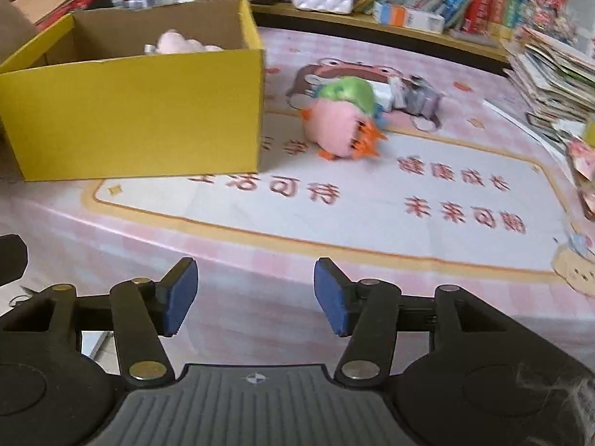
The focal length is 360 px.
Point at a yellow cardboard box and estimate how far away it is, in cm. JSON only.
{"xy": [85, 107], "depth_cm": 27.7}
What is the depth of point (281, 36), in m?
0.684
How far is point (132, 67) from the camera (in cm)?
25.9
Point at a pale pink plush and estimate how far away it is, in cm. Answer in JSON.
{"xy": [332, 125], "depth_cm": 34.3}
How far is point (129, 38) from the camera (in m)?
0.443
